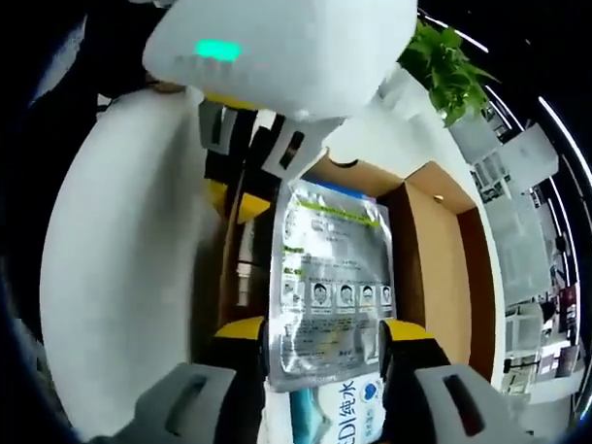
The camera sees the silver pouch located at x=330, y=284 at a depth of 5.7 in.
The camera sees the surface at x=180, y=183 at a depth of 7.7 in.
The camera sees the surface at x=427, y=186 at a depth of 7.7 in.
